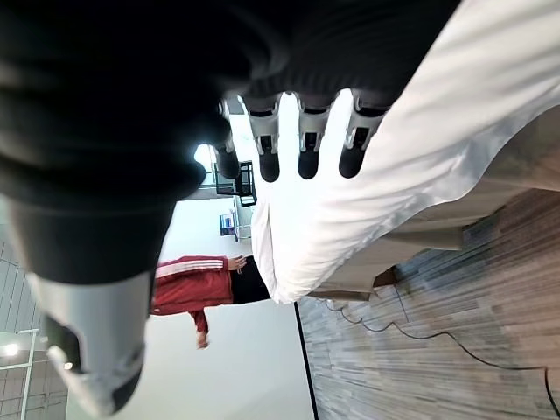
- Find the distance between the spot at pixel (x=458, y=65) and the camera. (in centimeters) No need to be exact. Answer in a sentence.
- The camera is separated from the spot at pixel (x=458, y=65) by 20 cm.
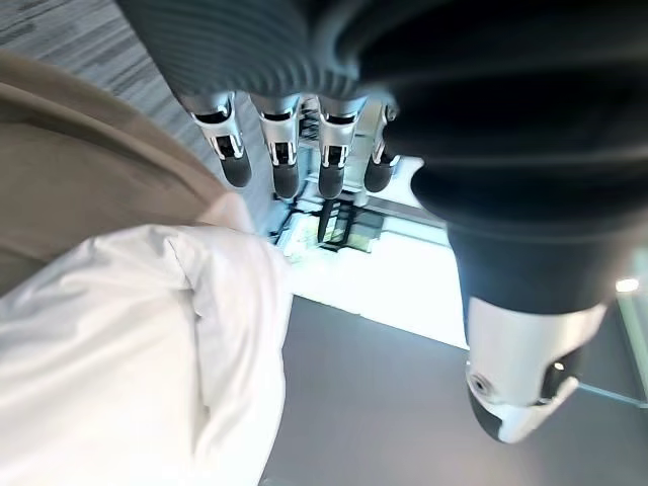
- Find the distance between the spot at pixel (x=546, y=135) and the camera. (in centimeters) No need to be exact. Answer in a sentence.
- The camera is separated from the spot at pixel (x=546, y=135) by 5 cm.
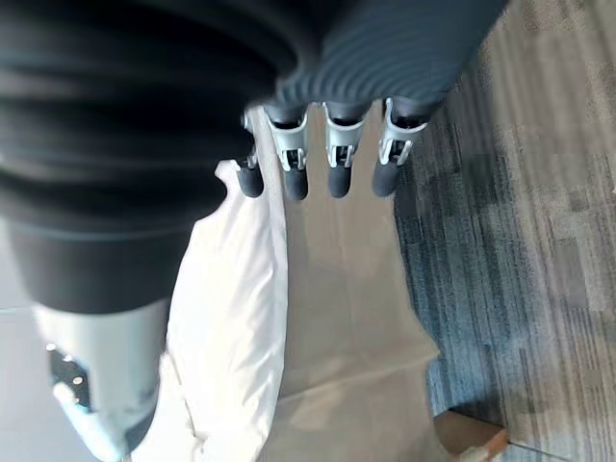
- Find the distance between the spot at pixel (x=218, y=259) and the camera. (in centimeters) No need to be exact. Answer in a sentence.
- The camera is separated from the spot at pixel (x=218, y=259) by 38 cm.
